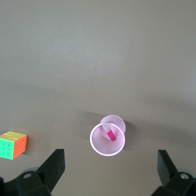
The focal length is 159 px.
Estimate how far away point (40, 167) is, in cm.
11.7
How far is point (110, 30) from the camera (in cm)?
45.2
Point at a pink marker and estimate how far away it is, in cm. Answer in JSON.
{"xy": [108, 132], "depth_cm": 40.9}
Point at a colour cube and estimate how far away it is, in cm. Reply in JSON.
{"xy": [10, 144], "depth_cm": 46.6}
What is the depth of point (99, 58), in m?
0.466
